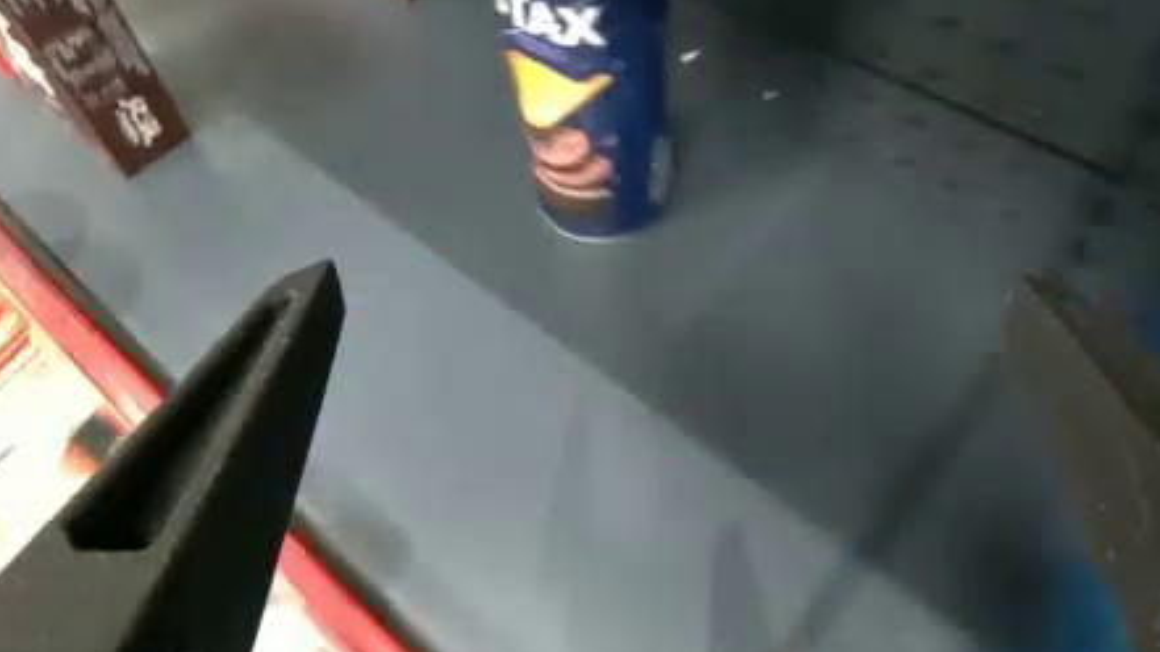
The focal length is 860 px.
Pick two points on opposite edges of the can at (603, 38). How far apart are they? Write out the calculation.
Real size ≈ 6.0 cm
Edge pixels: (505, 45), (665, 34)
Apparent size = sqrt((665 - 505)^2 + (45 - 34)^2) = 160 px
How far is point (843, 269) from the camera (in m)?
0.39
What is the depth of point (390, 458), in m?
0.35
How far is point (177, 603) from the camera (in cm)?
7.6
